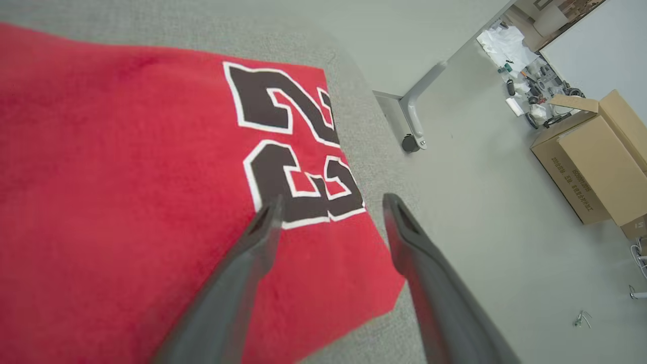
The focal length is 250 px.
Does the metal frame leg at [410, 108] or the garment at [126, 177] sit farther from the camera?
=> the metal frame leg
